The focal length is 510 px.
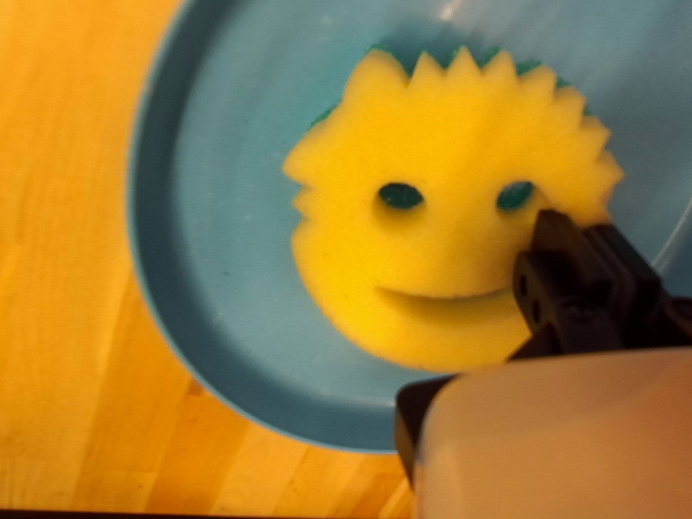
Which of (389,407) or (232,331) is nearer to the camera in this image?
(232,331)

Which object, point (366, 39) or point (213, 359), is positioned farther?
point (213, 359)

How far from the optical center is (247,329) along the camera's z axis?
0.712ft

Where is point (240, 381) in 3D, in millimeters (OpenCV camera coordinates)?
(-44, 51, 216)

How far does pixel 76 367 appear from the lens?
0.706 feet

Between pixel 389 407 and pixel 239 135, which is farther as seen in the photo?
pixel 389 407

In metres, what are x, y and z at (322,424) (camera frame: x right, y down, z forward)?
(-0.011, 0.077, 0.240)

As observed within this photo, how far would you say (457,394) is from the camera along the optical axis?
0.075 m

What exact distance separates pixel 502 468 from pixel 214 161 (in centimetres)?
14.0

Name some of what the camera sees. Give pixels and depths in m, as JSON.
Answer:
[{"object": "blue plate", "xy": [224, 240], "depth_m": 0.192}]

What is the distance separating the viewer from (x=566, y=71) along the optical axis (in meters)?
0.181

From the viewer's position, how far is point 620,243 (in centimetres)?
12.7

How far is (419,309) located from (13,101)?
5.45 inches

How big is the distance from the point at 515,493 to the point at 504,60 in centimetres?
10.3

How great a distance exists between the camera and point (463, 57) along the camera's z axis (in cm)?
12.6

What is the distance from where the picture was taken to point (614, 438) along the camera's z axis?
0.214 feet

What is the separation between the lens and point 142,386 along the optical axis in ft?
0.748

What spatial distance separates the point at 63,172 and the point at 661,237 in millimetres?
252
